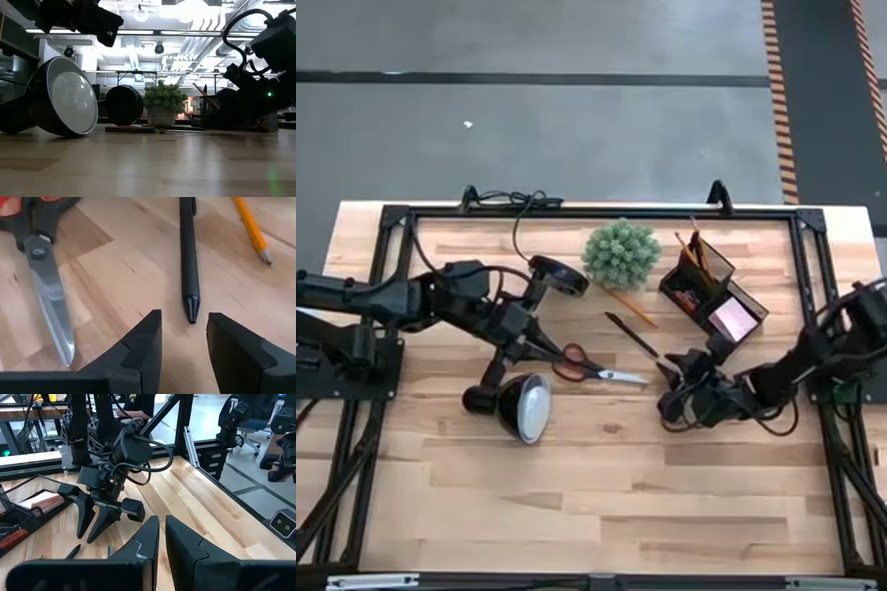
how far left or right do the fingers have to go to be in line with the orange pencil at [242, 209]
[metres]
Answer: From here, 0.051 m to the right.
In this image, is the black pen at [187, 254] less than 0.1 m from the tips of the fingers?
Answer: Yes
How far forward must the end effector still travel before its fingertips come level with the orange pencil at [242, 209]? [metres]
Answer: 0.104 m or so.
